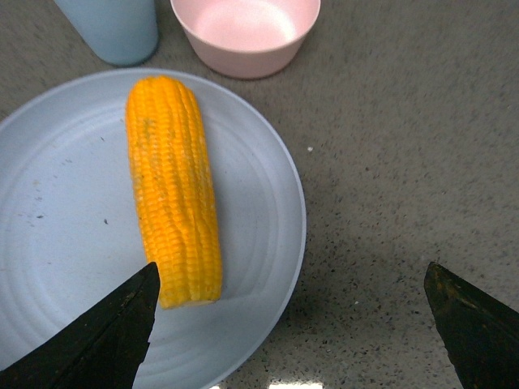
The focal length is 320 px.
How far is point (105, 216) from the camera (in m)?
0.226
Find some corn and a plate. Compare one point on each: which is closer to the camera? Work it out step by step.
Corn: pixel (173, 194), depth ~ 18.7 cm
Plate: pixel (70, 246), depth ~ 21.7 cm
Depths: 18.7 < 21.7
Closer to the camera: corn
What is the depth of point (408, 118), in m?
0.278
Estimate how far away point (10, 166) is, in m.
0.219
